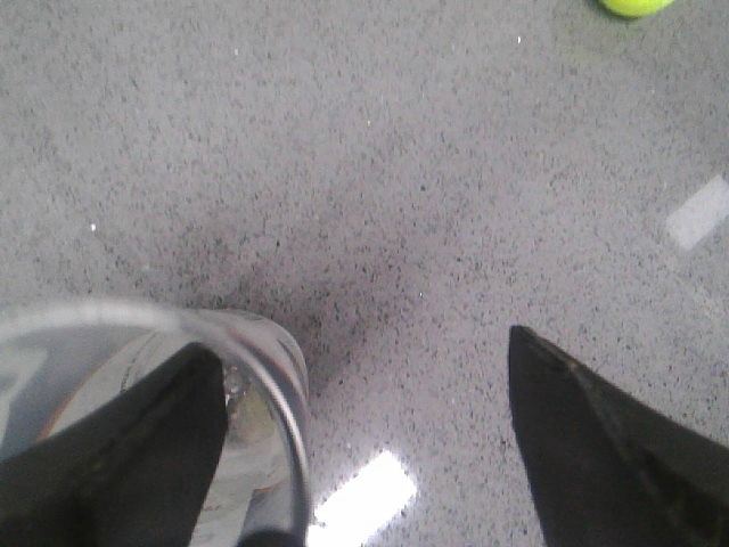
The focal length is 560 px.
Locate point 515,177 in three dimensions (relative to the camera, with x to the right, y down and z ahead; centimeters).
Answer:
(9.9, -4.7, 36.8)

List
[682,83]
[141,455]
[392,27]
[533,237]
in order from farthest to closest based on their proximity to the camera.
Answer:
[682,83] > [392,27] > [533,237] > [141,455]

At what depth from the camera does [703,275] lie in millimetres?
373

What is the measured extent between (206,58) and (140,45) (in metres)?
0.040

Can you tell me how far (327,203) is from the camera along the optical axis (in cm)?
33.9

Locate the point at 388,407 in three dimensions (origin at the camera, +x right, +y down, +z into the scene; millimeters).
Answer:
(13, 89, 312)

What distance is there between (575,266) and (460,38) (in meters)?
0.175

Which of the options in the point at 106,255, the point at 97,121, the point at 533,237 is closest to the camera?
the point at 106,255

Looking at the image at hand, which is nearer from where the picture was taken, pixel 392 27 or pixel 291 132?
pixel 291 132

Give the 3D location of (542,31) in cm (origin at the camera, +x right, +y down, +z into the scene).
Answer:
(12.8, -15.7, 40.6)

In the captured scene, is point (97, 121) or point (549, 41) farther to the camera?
point (549, 41)

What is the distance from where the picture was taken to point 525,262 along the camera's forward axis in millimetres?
352

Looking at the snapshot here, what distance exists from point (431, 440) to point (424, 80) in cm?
22.9

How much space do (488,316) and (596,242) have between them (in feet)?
0.304

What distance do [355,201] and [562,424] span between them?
25.8cm

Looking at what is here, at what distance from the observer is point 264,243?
0.325m

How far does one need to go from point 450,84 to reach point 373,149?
75 mm

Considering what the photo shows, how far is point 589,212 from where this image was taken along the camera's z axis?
1.216 ft

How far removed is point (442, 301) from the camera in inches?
13.17

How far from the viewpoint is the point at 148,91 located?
0.338 metres

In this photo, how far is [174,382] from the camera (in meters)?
0.095

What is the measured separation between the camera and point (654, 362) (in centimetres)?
34.9

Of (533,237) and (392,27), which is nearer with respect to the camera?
(533,237)
